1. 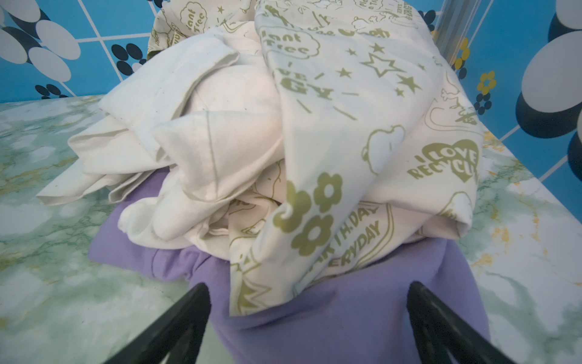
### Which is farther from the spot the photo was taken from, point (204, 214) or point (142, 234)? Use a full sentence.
Of point (204, 214) and point (142, 234), the one farther from the camera is point (142, 234).

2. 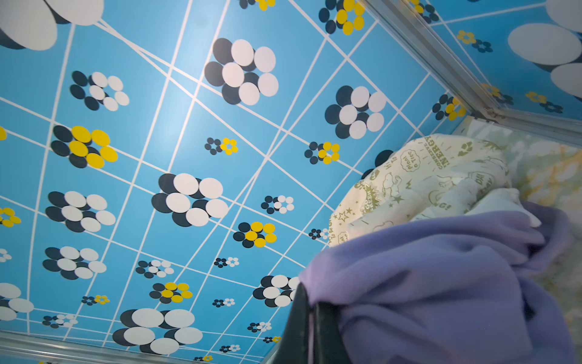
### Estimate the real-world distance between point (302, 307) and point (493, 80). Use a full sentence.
Between point (302, 307) and point (493, 80), the distance is 52.3cm.

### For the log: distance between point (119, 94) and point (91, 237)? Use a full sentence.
The vector from point (119, 94) to point (91, 237) has a length of 36.2cm.

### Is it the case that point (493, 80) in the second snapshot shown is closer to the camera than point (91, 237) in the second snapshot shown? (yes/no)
Yes

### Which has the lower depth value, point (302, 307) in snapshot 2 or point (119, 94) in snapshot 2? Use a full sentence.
Of point (119, 94) in snapshot 2 and point (302, 307) in snapshot 2, the one nearer the lens is point (302, 307) in snapshot 2.

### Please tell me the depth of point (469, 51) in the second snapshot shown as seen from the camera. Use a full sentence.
The estimated depth of point (469, 51) in the second snapshot shown from the camera is 36.1cm.

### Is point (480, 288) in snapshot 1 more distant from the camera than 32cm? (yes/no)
No

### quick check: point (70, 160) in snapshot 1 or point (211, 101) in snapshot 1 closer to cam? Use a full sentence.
Between point (70, 160) in snapshot 1 and point (211, 101) in snapshot 1, the one closer to the camera is point (211, 101) in snapshot 1.

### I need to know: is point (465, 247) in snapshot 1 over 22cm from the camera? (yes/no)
No

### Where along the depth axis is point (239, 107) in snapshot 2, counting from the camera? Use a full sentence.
From the lens, point (239, 107) in snapshot 2 is about 42.4cm away.

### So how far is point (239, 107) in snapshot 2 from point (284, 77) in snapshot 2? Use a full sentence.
Point (239, 107) in snapshot 2 and point (284, 77) in snapshot 2 are 10.9cm apart.

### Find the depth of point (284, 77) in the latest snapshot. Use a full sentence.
Seen from the camera, point (284, 77) in the latest snapshot lies at a depth of 40.9cm.

